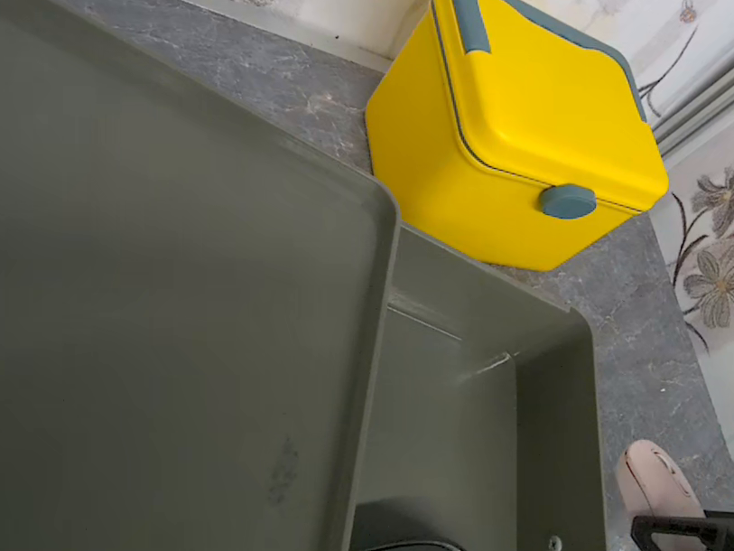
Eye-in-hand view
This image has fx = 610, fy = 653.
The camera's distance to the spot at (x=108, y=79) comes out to 201 mm.
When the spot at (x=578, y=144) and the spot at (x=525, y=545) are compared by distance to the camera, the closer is the spot at (x=525, y=545).
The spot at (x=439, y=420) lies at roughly 278 mm from the camera.
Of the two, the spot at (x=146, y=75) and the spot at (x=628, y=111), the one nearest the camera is the spot at (x=146, y=75).
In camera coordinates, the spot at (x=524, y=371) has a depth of 309 mm.
